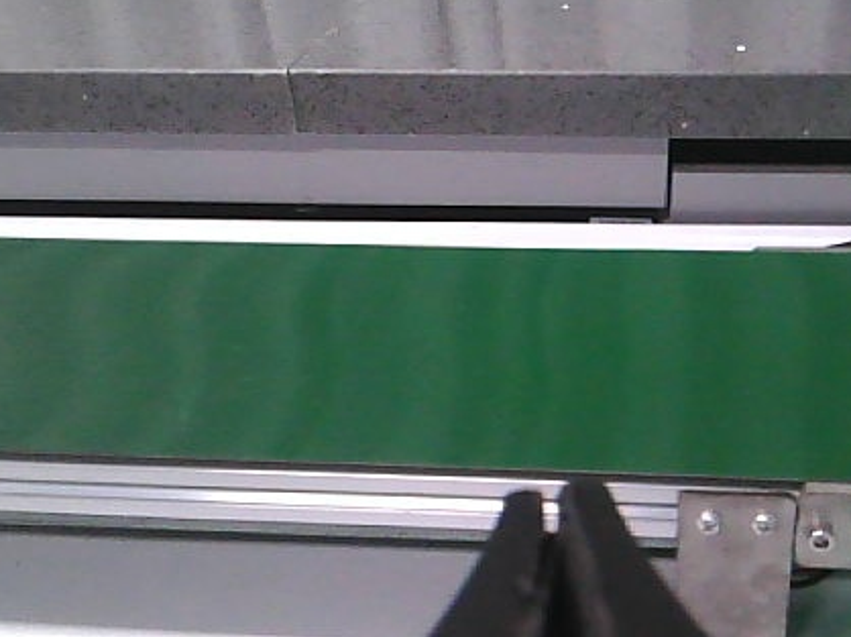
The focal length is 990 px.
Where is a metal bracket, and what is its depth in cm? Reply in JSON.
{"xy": [731, 536], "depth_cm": 28.0}
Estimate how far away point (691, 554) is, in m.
0.28
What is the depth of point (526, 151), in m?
0.58
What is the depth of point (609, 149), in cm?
57.8
